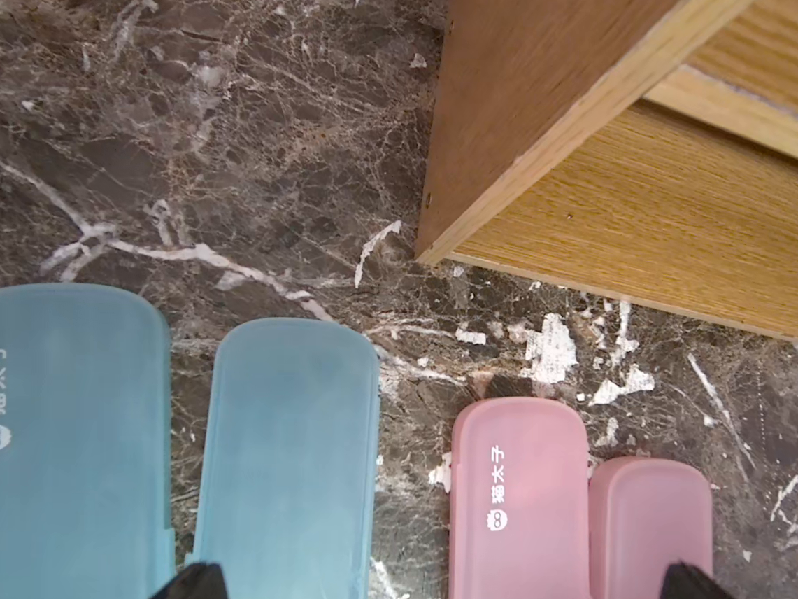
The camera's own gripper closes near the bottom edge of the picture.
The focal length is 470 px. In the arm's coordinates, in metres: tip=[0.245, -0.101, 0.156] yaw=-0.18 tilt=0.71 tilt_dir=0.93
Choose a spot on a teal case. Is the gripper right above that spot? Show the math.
Teal case: pixel (290, 444)
Where the gripper would land: (341, 484)
Error right in the picture ≈ -0.022 m
Error up in the picture ≈ 0.017 m
Picture right, in the arm's axes = (cos(yaw), sin(yaw)) = (cos(-0.18), sin(-0.18)) = (0.984, -0.179)
Picture up, in the arm's axes = (-sin(yaw), cos(yaw)) = (0.179, 0.984)
Move = error right × picture right + error up × picture up = -0.022 × (0.984, -0.179) + 0.017 × (0.179, 0.984) = (-0.019, 0.021) m
Target = tip + move = (0.245, -0.101) + (-0.019, 0.021) = (0.226, -0.080) m
Length of the move = √((-0.019)² + 0.021²) = 0.028 m
Lined up (within 0.02 m)? 0.028 ≥ 0.02, so no
